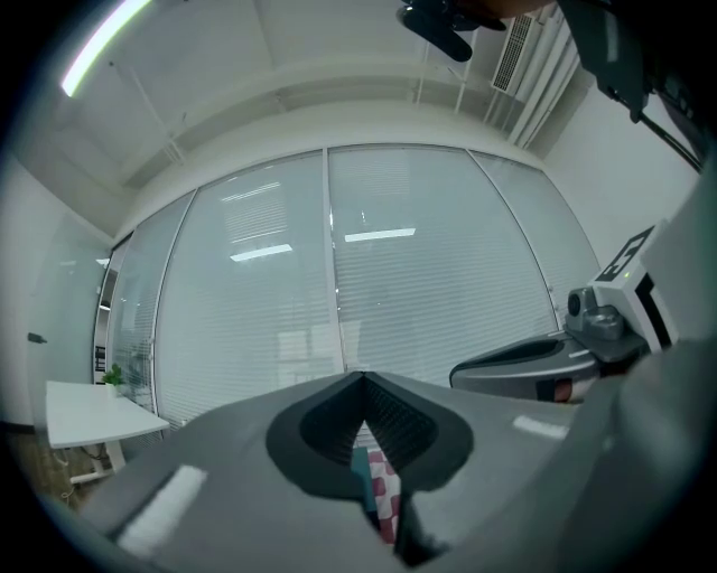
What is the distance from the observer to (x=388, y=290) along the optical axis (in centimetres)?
62.5

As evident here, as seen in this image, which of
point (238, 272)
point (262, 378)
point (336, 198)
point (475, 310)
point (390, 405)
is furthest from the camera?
point (336, 198)

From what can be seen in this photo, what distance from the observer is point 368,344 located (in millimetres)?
566

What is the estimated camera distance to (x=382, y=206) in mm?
754

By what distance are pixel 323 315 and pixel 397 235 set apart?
448mm

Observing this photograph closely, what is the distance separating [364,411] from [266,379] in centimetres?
60.9

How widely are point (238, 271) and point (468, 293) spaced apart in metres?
0.99

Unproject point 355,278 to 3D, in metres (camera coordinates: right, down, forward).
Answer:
(-0.017, -0.034, 0.644)

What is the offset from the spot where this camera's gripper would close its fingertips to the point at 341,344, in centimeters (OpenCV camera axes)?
(-7.3, 14.3, 44.9)

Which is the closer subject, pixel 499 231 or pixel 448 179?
pixel 499 231

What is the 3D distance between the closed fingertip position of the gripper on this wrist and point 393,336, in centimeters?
48.9

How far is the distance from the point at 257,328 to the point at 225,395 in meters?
0.32

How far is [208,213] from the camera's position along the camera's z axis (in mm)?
801

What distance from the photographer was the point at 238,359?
547mm

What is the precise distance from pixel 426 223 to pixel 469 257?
24.9cm

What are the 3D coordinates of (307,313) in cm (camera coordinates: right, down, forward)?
(-19.3, 9.9, 60.0)

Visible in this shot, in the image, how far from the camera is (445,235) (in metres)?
0.69

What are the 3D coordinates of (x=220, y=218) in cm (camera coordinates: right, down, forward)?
(-81.3, -39.8, 77.7)

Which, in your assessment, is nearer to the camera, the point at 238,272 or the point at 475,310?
the point at 475,310

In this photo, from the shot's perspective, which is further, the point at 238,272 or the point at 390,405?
the point at 238,272

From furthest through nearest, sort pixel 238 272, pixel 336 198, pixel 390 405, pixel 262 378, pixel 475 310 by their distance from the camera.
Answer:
pixel 336 198
pixel 238 272
pixel 475 310
pixel 262 378
pixel 390 405

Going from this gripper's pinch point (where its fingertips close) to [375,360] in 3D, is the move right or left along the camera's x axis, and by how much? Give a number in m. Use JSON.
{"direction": "right", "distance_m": 0.046}

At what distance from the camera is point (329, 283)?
0.63 m

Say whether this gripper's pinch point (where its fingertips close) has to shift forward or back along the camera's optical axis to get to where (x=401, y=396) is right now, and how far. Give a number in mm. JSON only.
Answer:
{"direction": "back", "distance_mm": 38}

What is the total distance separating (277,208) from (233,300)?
0.50m

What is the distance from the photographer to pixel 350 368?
1.773ft

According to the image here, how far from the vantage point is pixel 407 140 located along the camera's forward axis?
949 millimetres
